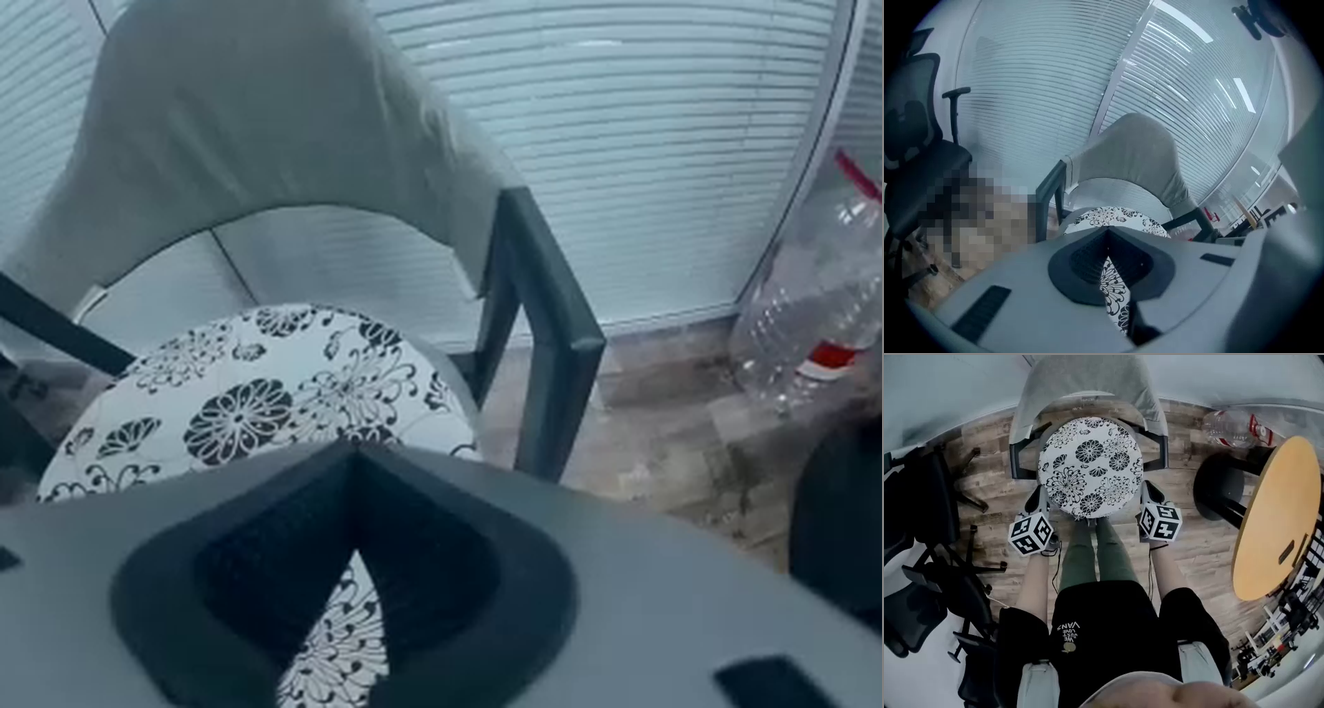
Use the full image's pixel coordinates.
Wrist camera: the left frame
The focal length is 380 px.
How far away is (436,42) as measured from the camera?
1.135 ft

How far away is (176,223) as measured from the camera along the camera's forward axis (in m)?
0.346

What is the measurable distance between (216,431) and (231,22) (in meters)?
0.370

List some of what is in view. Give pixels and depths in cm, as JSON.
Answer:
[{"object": "cushion", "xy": [241, 405], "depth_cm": 30.8}]

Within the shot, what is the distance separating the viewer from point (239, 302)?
2.199 feet

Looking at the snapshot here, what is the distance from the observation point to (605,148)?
0.483 m

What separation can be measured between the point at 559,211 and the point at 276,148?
1.443 ft

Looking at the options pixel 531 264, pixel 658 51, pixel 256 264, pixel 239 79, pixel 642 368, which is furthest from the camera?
pixel 642 368

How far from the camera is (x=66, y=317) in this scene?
297 mm

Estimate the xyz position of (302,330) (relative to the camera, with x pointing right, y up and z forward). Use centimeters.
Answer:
(-13.1, 2.0, 34.9)

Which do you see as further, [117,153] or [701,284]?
[701,284]

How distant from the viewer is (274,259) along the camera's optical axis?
0.590 m

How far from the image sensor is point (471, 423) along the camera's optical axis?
28.3 cm

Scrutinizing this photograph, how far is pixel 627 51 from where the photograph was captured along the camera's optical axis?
0.362 metres

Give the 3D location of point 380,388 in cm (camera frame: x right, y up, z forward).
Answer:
(-4.7, -2.7, 30.1)

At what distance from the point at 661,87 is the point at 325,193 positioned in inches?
18.06

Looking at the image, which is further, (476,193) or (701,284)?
(701,284)

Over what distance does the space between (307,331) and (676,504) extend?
2.387 feet
